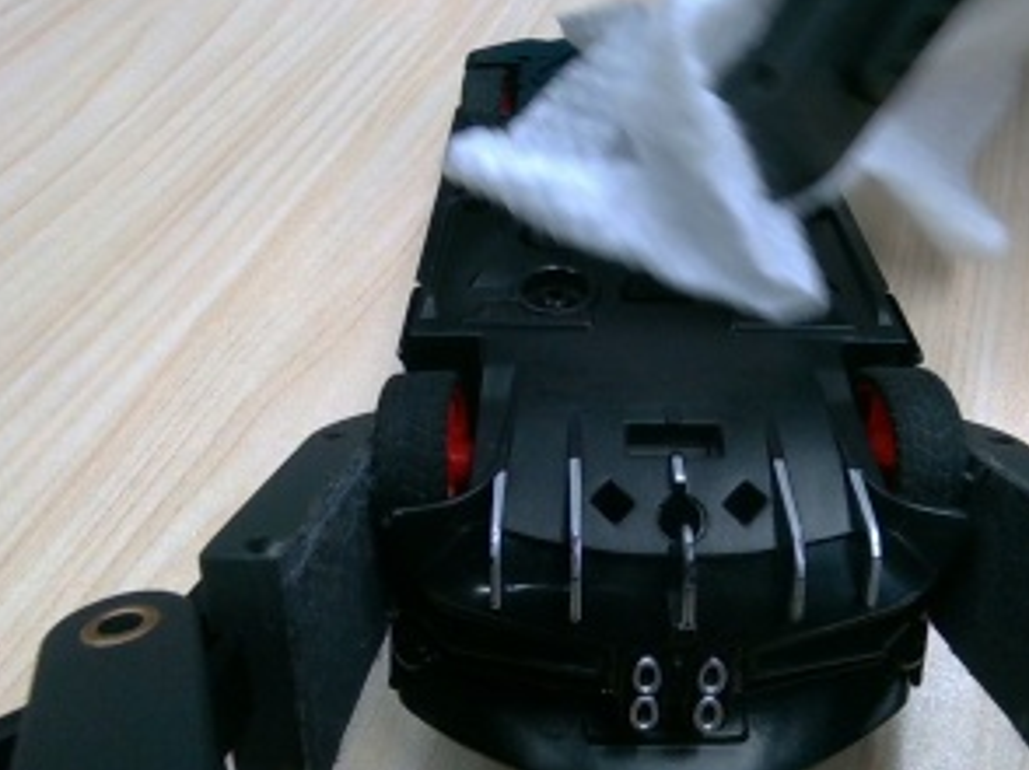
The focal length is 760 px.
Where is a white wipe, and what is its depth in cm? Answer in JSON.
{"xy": [621, 166], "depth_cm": 9.5}
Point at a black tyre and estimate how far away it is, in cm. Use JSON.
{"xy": [904, 400], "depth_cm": 8.1}
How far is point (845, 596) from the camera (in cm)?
7.2
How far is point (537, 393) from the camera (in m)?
0.082
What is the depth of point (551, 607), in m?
0.072
